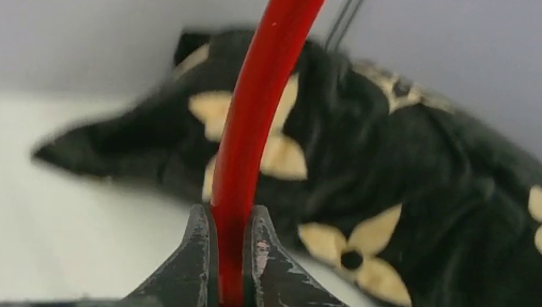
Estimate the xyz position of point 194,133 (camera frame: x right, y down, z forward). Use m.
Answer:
(-0.090, -0.023, 0.532)

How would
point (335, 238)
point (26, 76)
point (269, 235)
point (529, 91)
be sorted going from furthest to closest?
point (529, 91), point (26, 76), point (335, 238), point (269, 235)

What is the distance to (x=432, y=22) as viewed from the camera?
0.889 meters

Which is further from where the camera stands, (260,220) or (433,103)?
(433,103)

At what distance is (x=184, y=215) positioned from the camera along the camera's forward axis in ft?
1.847

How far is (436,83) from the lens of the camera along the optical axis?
0.892 meters

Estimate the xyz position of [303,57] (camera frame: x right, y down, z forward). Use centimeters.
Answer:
(3.9, -12.0, 58.0)

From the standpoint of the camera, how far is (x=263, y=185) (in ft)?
1.789

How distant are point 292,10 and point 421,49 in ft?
2.871

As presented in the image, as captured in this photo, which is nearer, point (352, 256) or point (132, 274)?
point (132, 274)

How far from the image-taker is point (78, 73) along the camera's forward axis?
0.687 meters

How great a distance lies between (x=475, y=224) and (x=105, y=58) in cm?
56.6

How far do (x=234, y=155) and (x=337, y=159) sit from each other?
447mm

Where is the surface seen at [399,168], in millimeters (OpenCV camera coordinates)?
(151, 18, 558)

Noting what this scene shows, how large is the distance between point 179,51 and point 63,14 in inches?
8.18

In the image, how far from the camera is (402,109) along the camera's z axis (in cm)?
60.4

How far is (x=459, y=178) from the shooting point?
22.27 inches

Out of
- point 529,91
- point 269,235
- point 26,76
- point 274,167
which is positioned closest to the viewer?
point 269,235

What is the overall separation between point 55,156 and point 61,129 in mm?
58

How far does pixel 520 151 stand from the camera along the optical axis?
0.643 metres

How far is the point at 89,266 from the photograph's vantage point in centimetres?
43.5

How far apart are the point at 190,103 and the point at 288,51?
0.456 m

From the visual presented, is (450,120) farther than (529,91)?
No
